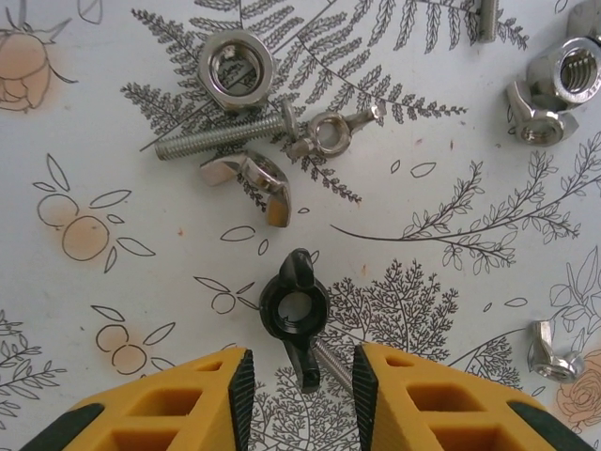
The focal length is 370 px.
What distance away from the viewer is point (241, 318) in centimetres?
11.1

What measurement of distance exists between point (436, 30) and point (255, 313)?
0.327ft

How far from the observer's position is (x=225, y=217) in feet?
0.346

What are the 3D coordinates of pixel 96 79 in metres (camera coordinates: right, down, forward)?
(-0.052, -0.038, 0.094)

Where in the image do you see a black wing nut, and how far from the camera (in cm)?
[293,311], 11.1 cm

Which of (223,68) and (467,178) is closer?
(223,68)

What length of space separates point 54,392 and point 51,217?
0.165 ft

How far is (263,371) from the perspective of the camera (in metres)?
0.115

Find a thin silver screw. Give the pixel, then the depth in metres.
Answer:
(333, 361), 0.116 metres

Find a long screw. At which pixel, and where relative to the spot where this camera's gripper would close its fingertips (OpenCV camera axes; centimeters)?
[221, 136], offset (-2.2, -5.8, 0.3)

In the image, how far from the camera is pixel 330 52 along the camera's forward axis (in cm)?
10.4

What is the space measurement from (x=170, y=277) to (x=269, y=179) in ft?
0.134

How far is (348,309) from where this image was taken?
0.117 metres

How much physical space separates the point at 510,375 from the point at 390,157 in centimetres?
9.1

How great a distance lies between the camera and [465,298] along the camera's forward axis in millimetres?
124

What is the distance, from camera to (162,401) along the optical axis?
0.071 m

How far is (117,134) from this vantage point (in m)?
0.097

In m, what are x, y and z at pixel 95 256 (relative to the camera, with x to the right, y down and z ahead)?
(-0.055, 0.009, 0.101)

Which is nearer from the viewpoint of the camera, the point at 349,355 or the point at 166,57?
the point at 166,57
